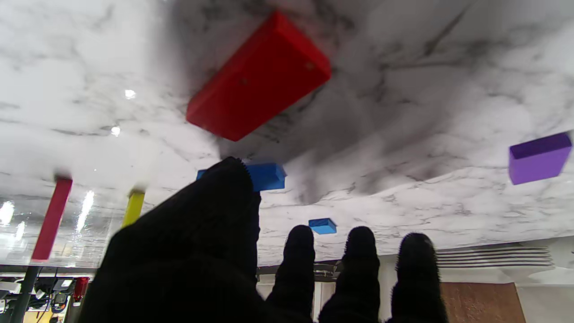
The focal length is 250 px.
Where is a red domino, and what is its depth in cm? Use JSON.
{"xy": [257, 76], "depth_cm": 6.2}
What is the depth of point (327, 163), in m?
0.124
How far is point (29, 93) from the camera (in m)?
0.075
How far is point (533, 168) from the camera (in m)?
0.118
